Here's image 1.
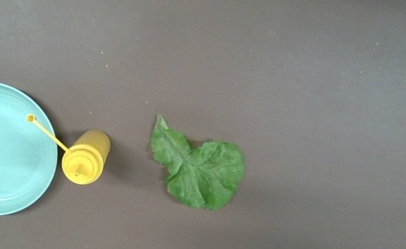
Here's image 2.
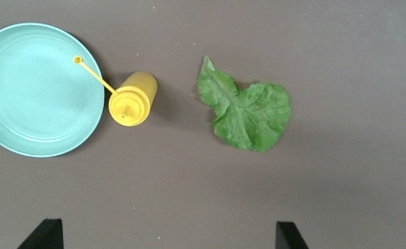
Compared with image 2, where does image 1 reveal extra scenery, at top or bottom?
top

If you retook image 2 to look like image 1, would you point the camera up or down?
up

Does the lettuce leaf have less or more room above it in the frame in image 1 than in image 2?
more

